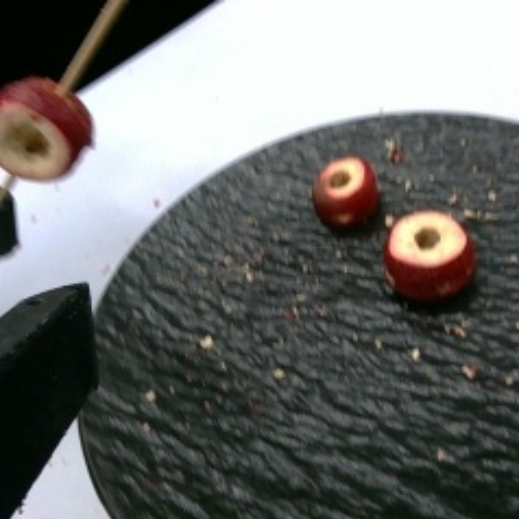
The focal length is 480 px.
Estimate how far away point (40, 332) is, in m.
0.070
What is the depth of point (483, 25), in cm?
31.0
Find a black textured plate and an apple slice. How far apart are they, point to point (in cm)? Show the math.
Black textured plate: at (306, 400), depth ≈ 15.6 cm
Apple slice: at (428, 251), depth ≈ 15.8 cm
Offset in the image plane ≈ 6.4 cm
Depth offset = 15.8 - 15.6 = 0.2 cm
Straight-line distance = √(offset in the image plane² + depth offset²) = √(6.4² + 0.2²) = 6.4 cm
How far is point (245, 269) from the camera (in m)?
0.208
